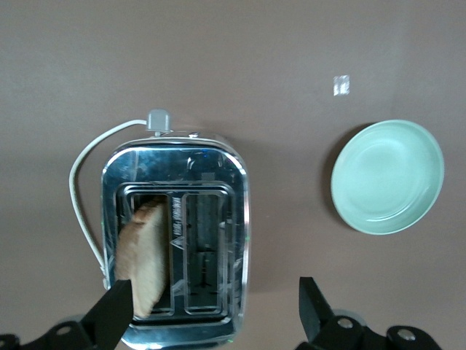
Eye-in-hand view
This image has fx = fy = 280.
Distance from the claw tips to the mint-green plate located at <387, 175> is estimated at 43 centimeters.
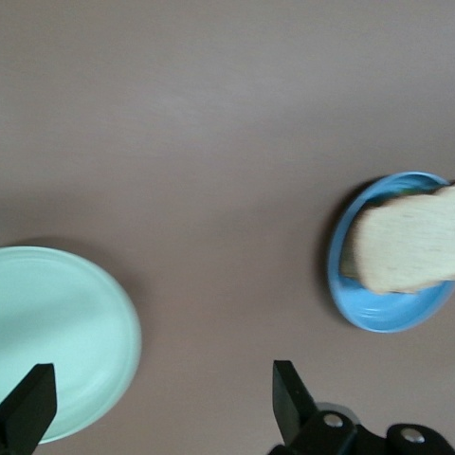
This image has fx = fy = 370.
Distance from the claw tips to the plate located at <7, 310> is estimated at 24 centimeters.
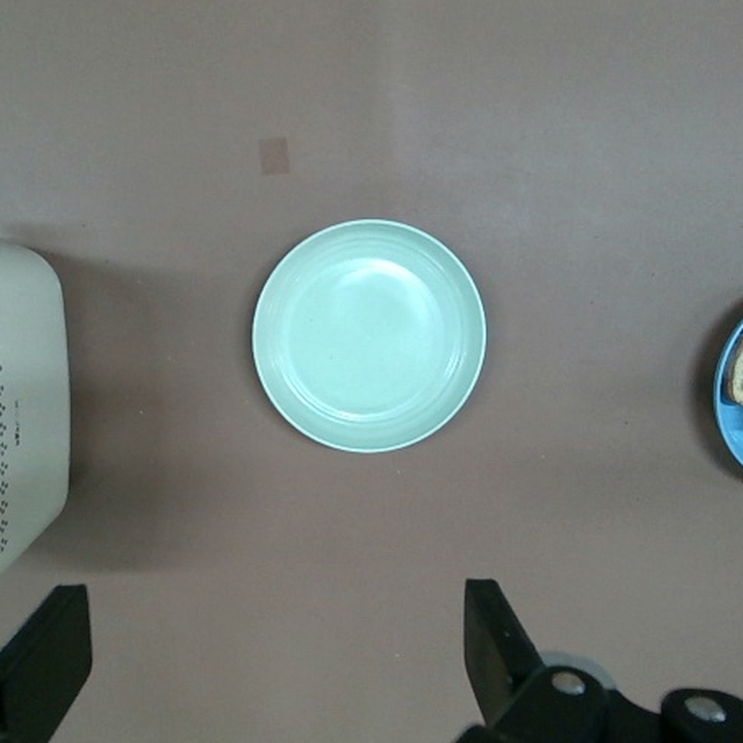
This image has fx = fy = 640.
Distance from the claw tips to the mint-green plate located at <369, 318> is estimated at 40 centimeters.
